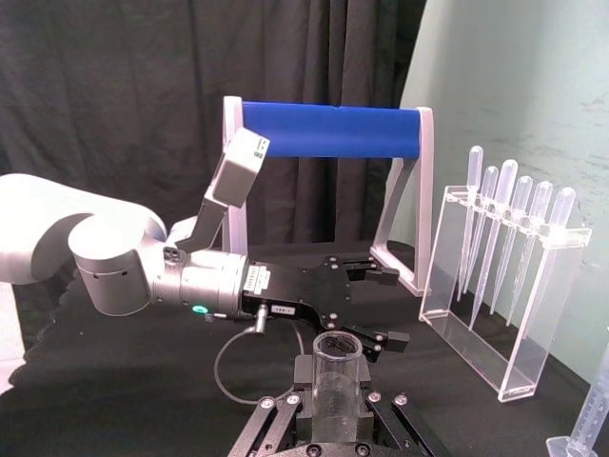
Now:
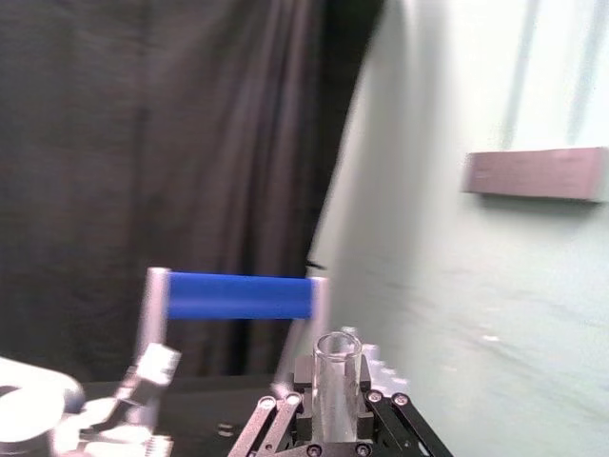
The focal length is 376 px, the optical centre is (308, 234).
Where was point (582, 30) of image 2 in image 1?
out of view
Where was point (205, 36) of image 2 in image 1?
out of view
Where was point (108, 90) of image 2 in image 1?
out of view
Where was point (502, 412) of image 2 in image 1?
out of view
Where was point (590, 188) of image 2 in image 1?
out of view
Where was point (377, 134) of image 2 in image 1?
out of view
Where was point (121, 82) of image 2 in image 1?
out of view
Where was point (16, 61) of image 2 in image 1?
out of view
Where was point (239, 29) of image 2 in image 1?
out of view
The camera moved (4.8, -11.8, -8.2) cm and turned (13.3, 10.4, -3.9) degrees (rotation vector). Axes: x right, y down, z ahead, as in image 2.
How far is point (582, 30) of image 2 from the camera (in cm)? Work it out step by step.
In image 1: out of view, so can't triangulate
Depth by eye ≈ 67.4 cm
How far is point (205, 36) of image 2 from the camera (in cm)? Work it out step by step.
In image 1: out of view, so can't triangulate
Depth by eye ≈ 110.9 cm
